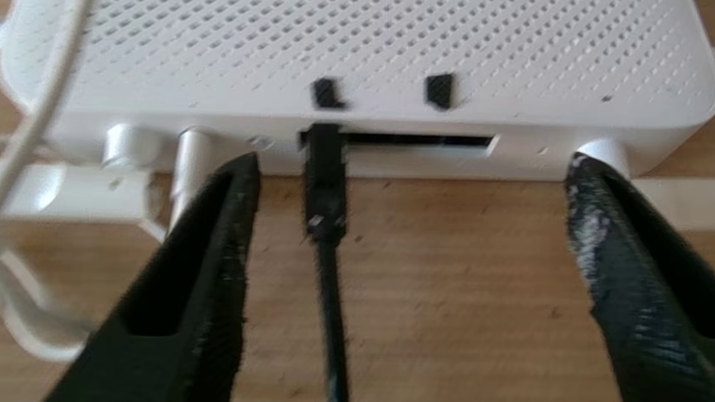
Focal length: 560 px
Question: Camera-to-router near (x=367, y=6) range?
1. 0.05 m 2. 0.08 m 3. 0.02 m 4. 0.15 m
Answer: 4. 0.15 m

Question: From the camera, how far is the surface at (x=110, y=268)?
1. 0.66 m 2. 0.16 m 3. 0.32 m
Answer: 2. 0.16 m

Question: Report the depth value at the surface at (x=130, y=133).
1. 0.14 m 2. 0.07 m 3. 0.28 m
Answer: 1. 0.14 m

Question: Give me the depth of the surface at (x=515, y=153).
1. 0.28 m 2. 0.16 m 3. 0.09 m 4. 0.50 m
Answer: 2. 0.16 m

Question: Please tell me the depth of the surface at (x=351, y=55) as seen from the camera.
1. 0.15 m 2. 0.23 m
Answer: 1. 0.15 m

Question: What's the distance to the surface at (x=305, y=244) from the camera position?
1. 0.10 m 2. 0.17 m
Answer: 2. 0.17 m

Question: Checking: how far is the surface at (x=62, y=138) from my camera right now?
1. 0.14 m 2. 0.10 m
Answer: 1. 0.14 m

Question: Straight-line distance, the surface at (x=62, y=138) to the router near (x=367, y=6)?
1. 0.09 m 2. 0.05 m
Answer: 1. 0.09 m

